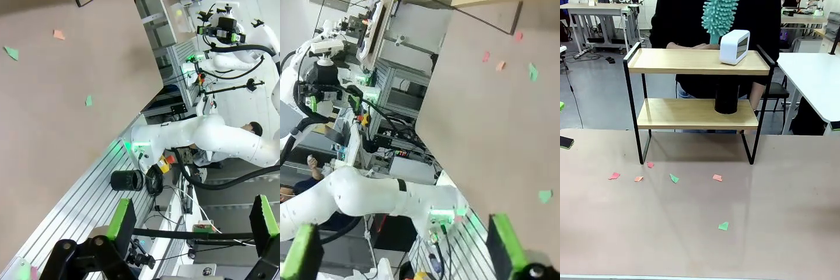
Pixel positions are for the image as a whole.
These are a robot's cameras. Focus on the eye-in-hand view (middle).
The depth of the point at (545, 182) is 0.475 m.
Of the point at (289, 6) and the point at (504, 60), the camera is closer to the point at (504, 60).
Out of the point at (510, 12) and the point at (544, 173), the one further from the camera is the point at (510, 12).
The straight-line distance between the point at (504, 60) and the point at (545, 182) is 0.305 m.
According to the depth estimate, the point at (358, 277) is 1.132 m from the camera.
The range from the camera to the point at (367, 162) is 2.515 m.
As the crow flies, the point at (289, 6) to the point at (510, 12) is 5.596 m.
